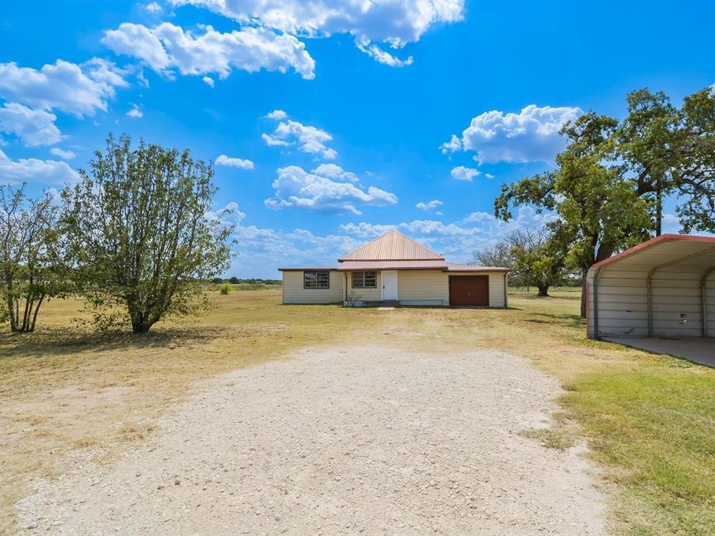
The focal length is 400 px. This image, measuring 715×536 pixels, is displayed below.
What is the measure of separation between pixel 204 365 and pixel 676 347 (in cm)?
1083

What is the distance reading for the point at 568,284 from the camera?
17910 millimetres

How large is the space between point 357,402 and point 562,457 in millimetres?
2536

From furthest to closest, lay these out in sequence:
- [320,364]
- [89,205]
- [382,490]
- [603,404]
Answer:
1. [89,205]
2. [320,364]
3. [603,404]
4. [382,490]

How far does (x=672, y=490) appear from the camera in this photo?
9.53ft

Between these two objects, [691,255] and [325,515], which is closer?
[325,515]

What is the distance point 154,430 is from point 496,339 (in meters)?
9.06

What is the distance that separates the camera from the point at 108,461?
12.1 feet

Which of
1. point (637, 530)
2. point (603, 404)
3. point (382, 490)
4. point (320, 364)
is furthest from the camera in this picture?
point (320, 364)

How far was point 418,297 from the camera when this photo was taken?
24075 mm

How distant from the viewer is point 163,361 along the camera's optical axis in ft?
27.5

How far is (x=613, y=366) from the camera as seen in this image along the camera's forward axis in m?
7.33

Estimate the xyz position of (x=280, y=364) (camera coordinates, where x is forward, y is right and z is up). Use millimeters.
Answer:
(7843, -1499, -1898)

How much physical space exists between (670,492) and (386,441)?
2.35 m

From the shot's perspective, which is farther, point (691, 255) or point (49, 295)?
point (49, 295)

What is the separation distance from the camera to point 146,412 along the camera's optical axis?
509 cm

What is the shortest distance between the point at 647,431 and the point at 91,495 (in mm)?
5178

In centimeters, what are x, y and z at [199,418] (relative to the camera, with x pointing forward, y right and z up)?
(480, -187, -180)

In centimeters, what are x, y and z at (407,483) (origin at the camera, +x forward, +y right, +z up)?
(318, 41, -175)

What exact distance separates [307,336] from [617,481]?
922 cm

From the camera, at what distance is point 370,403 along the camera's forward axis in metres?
5.23

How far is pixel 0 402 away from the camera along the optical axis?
18.4 feet

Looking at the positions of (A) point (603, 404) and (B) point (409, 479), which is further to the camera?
(A) point (603, 404)
